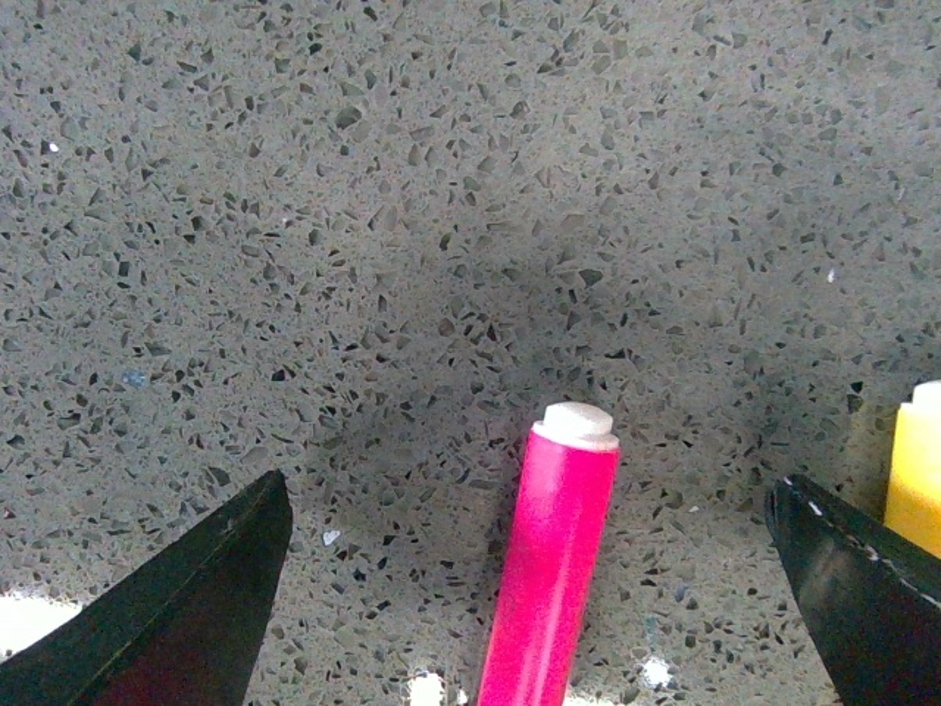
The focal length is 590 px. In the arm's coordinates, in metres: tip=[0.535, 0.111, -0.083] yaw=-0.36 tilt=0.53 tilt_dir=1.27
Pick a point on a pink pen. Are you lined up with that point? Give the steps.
Pink pen: pixel (552, 559)
Going straight down, the gripper lands at: (516, 491)
Offset right in the image ≈ 0.006 m
Offset up in the image ≈ -0.011 m
Image right, in the arm's axes = (cos(yaw), sin(yaw)) = (cos(-0.36), sin(-0.36)) = (0.936, -0.352)
Image up, in the arm's axes = (-sin(yaw), cos(yaw)) = (0.352, 0.936)
Move = offset right × image right + offset up × image up = 0.006 × (0.936, -0.352) + (-0.011) × (0.352, 0.936) = (0.002, -0.012) m
Goal = tip + move = (0.535, 0.111) + (0.002, -0.012) = (0.537, 0.099) m
Length of the move = √(0.002² + (-0.012)²) = 0.012 m
Lined up (within 0.02 m)? 0.012 < 0.02, so yes
